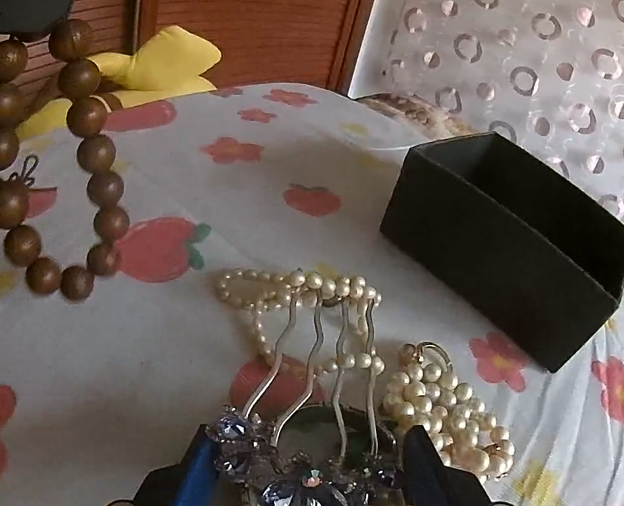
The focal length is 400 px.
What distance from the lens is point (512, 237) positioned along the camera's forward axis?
171mm

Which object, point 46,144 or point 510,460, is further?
point 46,144

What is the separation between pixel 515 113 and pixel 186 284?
2026 mm

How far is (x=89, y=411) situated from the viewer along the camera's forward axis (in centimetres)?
11.7

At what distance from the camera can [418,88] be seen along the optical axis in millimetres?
2026

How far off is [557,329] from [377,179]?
16.6cm

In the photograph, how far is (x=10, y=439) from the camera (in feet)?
0.330

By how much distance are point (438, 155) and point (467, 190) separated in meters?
0.046

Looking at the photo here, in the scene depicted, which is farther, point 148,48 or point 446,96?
point 446,96

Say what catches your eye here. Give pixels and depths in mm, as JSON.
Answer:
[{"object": "blue jewelled hair comb", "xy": [295, 482], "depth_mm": 101}]

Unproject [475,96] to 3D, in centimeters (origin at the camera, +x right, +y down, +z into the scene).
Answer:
(81.7, -84.1, 184.2)

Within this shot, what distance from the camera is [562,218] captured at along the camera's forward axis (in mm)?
250

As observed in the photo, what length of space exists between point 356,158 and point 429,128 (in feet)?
3.141

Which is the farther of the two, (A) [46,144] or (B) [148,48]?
(B) [148,48]

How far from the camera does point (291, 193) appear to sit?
0.813 ft

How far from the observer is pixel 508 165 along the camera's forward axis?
0.891 feet

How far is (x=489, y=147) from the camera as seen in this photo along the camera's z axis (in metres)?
0.270

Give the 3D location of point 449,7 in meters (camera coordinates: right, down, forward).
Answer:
(0.681, -1.306, 1.709)
